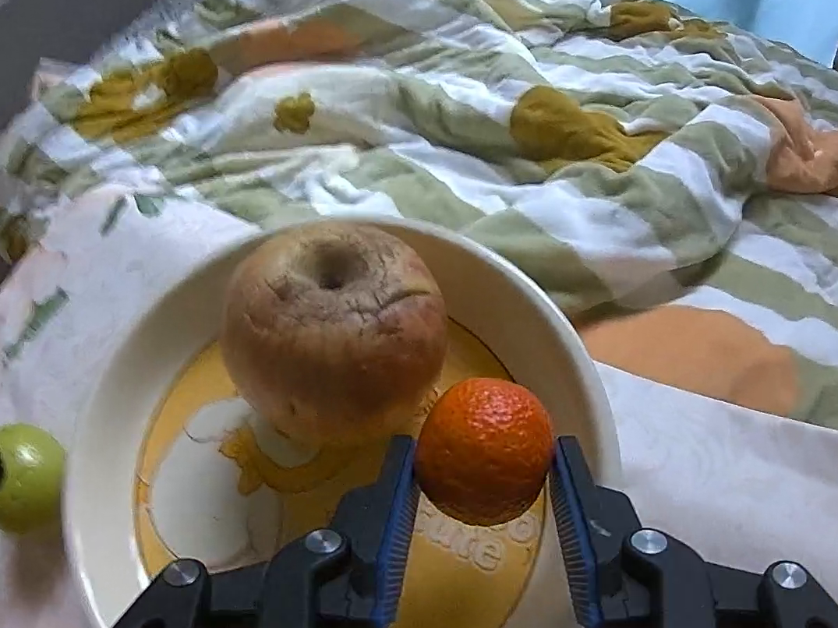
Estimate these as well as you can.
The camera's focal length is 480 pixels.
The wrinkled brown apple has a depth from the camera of 117 mm.
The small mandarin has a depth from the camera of 103 mm.
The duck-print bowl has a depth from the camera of 142 mm.
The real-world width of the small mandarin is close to 32 mm.
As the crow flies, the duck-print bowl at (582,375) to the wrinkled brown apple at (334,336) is 73 mm.
